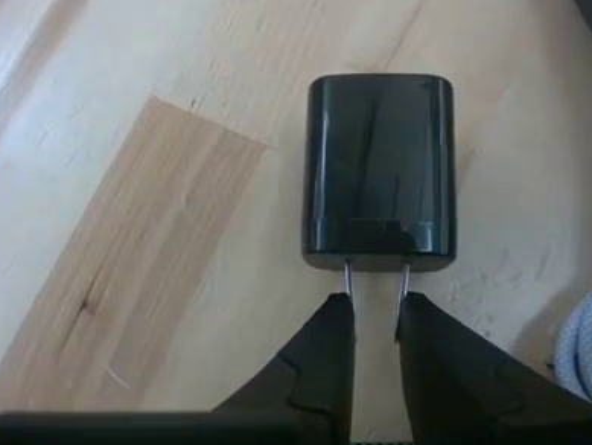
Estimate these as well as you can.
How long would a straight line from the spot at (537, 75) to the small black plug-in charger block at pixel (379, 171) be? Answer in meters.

The distance is about 0.063m.

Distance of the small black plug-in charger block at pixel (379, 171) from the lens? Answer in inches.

That's 4.1in.

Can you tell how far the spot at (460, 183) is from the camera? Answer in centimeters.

Roughly 12.8cm from the viewpoint.

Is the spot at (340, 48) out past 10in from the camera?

No.

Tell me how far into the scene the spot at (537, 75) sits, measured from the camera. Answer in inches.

I'd say 5.2in.

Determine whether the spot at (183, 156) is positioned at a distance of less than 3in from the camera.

No.

